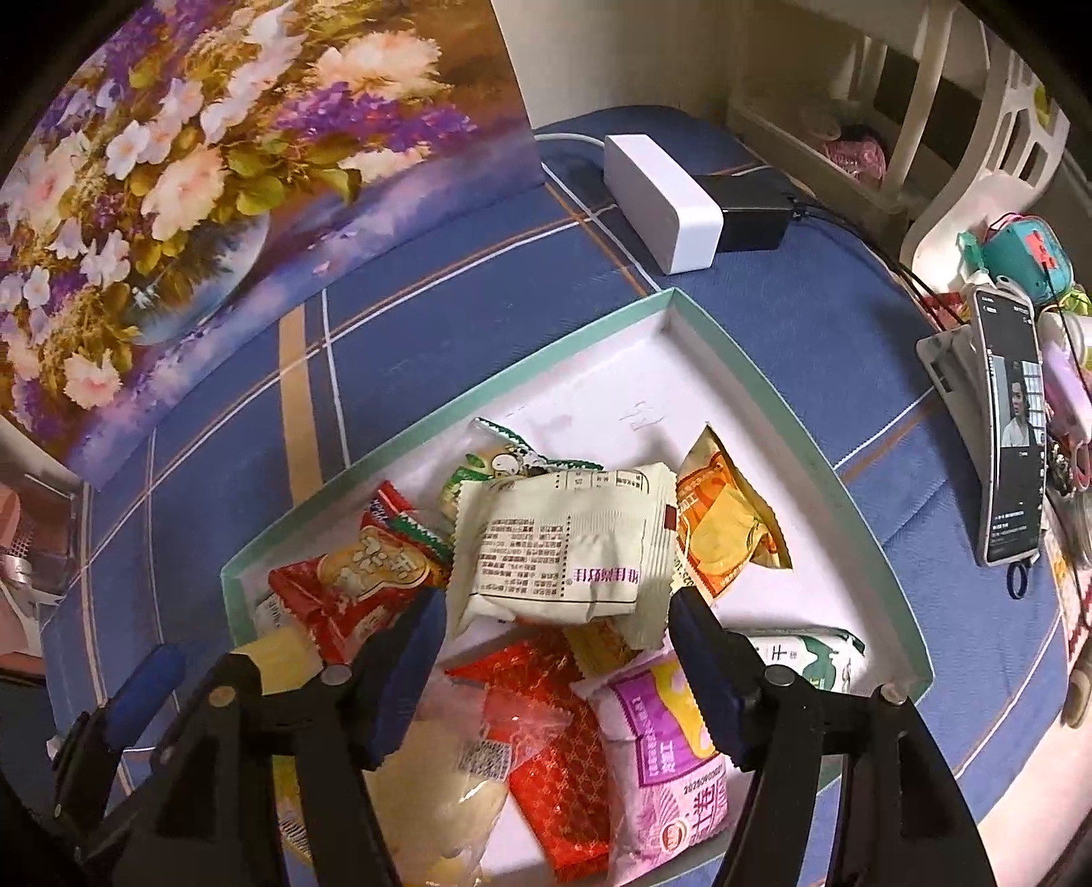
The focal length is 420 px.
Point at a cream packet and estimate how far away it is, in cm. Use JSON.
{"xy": [566, 546], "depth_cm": 13.2}
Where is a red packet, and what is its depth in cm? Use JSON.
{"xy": [347, 595], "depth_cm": 14.1}
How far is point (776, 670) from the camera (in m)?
0.073
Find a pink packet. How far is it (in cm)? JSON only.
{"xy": [669, 777], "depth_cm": 10.4}
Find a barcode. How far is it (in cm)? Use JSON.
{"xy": [486, 759], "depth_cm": 11.2}
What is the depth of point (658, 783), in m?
0.104
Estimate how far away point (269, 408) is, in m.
0.243
